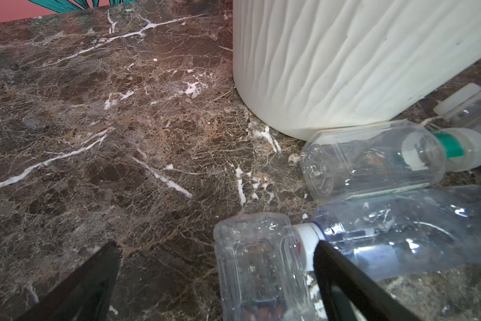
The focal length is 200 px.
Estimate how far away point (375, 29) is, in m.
0.115
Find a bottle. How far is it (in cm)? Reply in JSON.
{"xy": [384, 157], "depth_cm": 16.8}
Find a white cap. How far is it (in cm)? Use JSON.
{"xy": [309, 234], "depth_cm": 15.5}
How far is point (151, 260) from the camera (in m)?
0.184
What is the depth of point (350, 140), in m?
0.176
